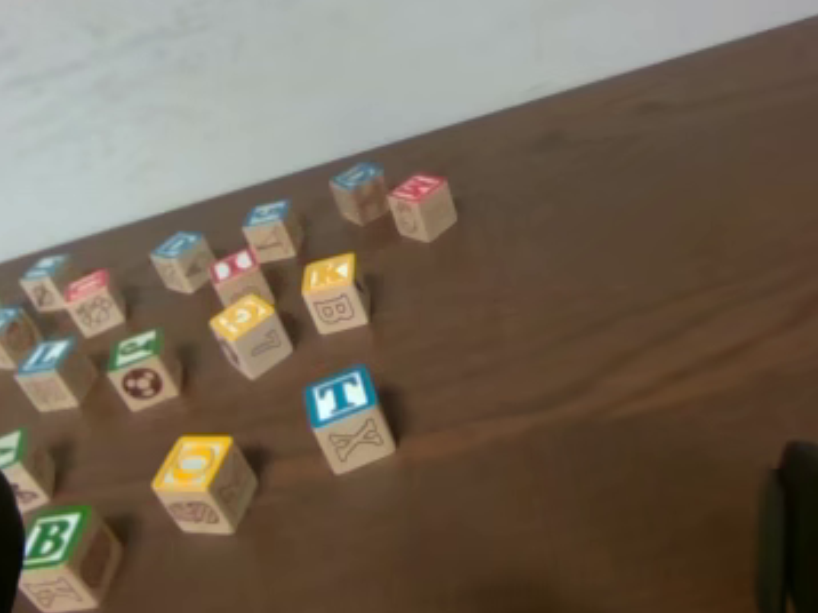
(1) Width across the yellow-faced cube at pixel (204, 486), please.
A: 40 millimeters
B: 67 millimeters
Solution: A
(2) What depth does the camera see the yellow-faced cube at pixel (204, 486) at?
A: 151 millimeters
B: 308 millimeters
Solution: B
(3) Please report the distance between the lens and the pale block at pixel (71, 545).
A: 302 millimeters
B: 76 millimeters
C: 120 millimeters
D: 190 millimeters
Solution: A
